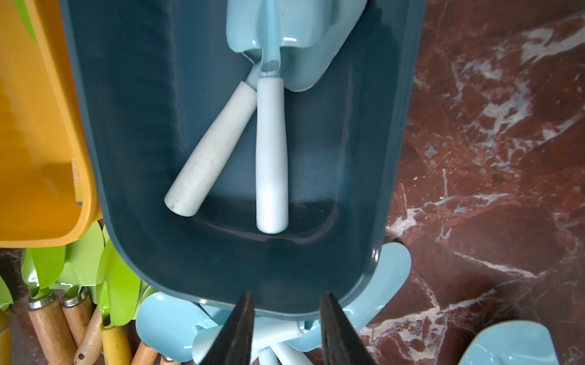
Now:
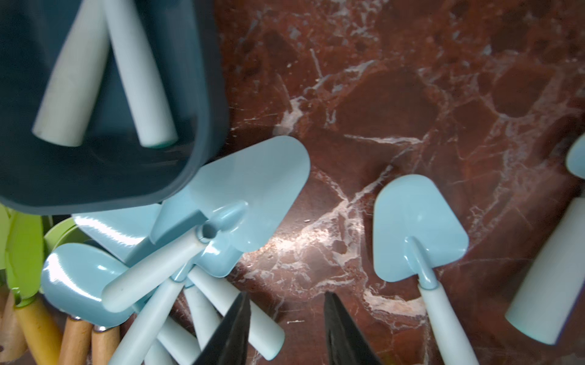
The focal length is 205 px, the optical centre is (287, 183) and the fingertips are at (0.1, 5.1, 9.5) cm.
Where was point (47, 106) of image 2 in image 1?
[184, 185]
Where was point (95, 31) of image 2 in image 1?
[239, 122]
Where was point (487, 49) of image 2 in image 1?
out of view
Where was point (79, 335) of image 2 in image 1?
[149, 359]
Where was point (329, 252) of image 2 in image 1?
[406, 346]
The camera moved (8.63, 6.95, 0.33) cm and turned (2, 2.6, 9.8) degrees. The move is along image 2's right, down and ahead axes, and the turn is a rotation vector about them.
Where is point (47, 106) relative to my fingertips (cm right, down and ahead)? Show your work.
Match in image 1: (184, 185)
Lens distortion: small
Corrected for the turn = (184, 185) rotated by (-2, -2.6, -9.8) degrees = (174, 211)
Shift in x = 174 - 47 = 127 px
Pixels from centre = 174 - 287 = -113 px
Depth = (focal length · move right - pixels from centre · move ahead) / shift = (205 · 8.63 - (-113) · 0.33) / 127 = (1769.15 - (-37.29)) / 127 = 1806.44 / 127 = 14.2 cm
Right of the camera ≈ -16.6 cm
Down from the camera ≈ -5.0 cm
From the fingertips = (right, down, depth) - fingertips = (-16.6, -5.0, 14.2) - (0.1, 5.1, 9.5) = (-16.7, -10.1, 4.7) cm
Would the fingertips close on that exact spot? no
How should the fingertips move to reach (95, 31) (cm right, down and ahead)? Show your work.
Match in image 1: (239, 122)
Lens distortion: small
Corrected for the turn = (239, 122) rotated by (-2, -2.6, -9.8) degrees = (220, 139)
Shift in x = 220 - 95 = 125 px
Pixels from centre = 220 - 287 = -67 px
Depth = (focal length · move right - pixels from centre · move ahead) / shift = (205 · 8.63 - (-67) · 0.33) / 125 = (1769.15 - (-22.11)) / 125 = 1791.26 / 125 = 14.3 cm
Right of the camera ≈ -13.4 cm
Down from the camera ≈ -9.9 cm
From the fingertips = (right, down, depth) - fingertips = (-13.4, -9.9, 14.3) - (0.1, 5.1, 9.5) = (-13.5, -15.0, 4.8) cm
Would the fingertips close on that exact spot? no
